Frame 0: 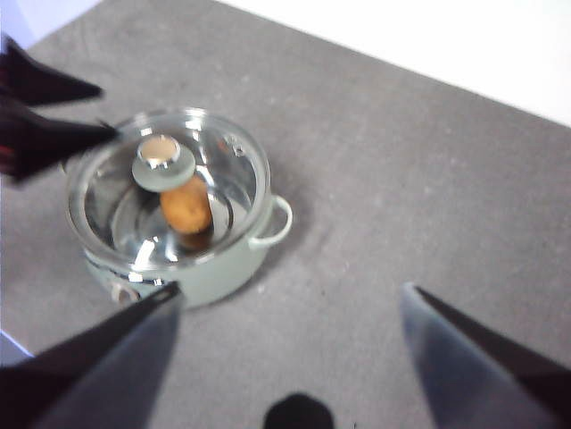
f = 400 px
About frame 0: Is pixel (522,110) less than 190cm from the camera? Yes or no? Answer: yes
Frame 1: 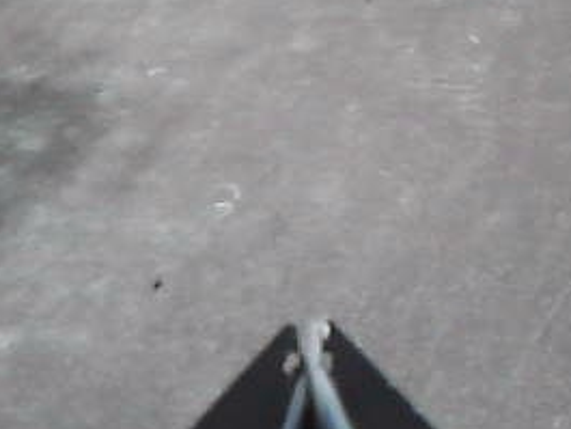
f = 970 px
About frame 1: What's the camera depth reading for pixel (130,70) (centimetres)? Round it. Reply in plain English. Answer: The distance from the camera to pixel (130,70) is 49cm.
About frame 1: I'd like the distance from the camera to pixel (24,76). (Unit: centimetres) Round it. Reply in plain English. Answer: Pixel (24,76) is at a depth of 50cm.
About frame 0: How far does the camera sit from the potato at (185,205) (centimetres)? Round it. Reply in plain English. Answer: Seen from the camera, the potato at (185,205) lies at a depth of 51cm.
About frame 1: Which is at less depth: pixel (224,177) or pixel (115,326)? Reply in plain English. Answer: Between pixel (224,177) and pixel (115,326), the lens is nearest to pixel (115,326).
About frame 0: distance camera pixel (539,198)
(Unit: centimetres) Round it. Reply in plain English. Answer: Seen from the camera, pixel (539,198) lies at a depth of 65cm.
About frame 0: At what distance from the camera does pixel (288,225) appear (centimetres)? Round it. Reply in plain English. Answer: From where the picture was taken, pixel (288,225) is about 47cm away.
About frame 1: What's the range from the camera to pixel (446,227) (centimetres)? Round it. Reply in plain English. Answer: From where the picture was taken, pixel (446,227) is about 35cm away.
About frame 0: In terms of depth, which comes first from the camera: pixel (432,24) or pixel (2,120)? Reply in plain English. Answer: Between pixel (432,24) and pixel (2,120), the one more in the foreground is pixel (2,120).
